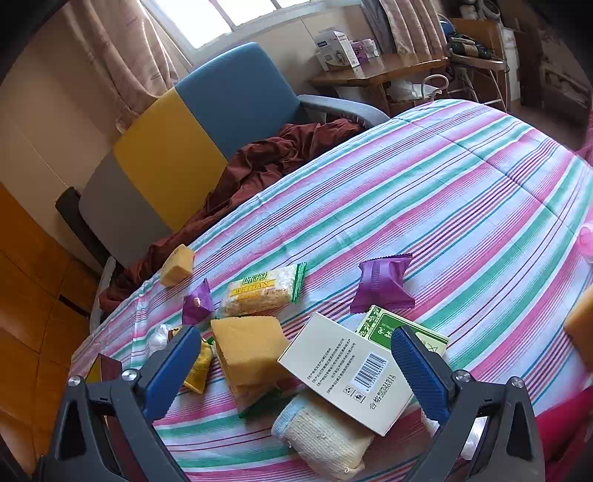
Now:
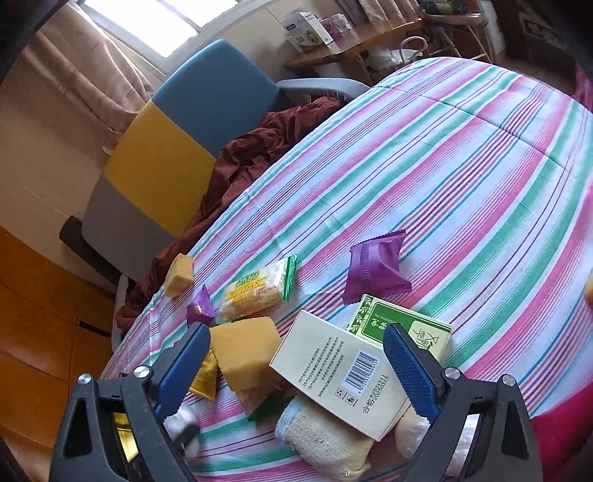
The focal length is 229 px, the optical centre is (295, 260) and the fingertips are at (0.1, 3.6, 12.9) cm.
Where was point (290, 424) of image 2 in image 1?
[291, 420]
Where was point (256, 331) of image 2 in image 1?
[263, 328]
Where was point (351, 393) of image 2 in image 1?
[359, 390]
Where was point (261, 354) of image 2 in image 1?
[267, 351]
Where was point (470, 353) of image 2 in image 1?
[460, 367]
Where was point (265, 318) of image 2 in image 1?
[271, 317]
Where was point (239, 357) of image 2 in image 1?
[246, 352]
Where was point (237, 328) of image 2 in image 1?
[244, 323]
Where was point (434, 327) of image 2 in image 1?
[434, 339]
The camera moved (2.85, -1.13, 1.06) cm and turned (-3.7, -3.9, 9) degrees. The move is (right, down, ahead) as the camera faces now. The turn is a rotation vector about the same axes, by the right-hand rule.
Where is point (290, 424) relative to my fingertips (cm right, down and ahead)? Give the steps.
In image 1: (291, 420)
Lens distortion: too large to triangulate
Estimated depth: about 13.7 cm
Right of the camera: about -0.4 cm
Down from the camera: about 12.1 cm
From the fingertips = (right, down, depth) - fingertips = (-0.4, 12.1, 13.7) - (0.1, 3.6, 12.9) = (-0.5, 8.5, 0.8) cm
Between the fingers? no
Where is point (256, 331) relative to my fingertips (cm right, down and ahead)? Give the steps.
In image 1: (263, 328)
Lens distortion: small
Corrected for the turn = (263, 328) rotated by (3.7, 3.9, -9) degrees = (289, 315)
Shift in x = 289 - 256 = 33 px
Pixels from centre = 289 - 295 = -6 px
Depth = (focal length * move right - pixels from centre * move ahead) / shift = (229 * 2.85 - (-6) * 1.06) / 33 = (652.65 - (-6.36)) / 33 = 659.01 / 33 = 20.0 cm
Right of the camera: about -3.5 cm
Down from the camera: about 6.6 cm
From the fingertips = (right, down, depth) - fingertips = (-3.5, 6.6, 20.0) - (0.1, 3.6, 12.9) = (-3.6, 3.0, 7.1) cm
Between the fingers? no
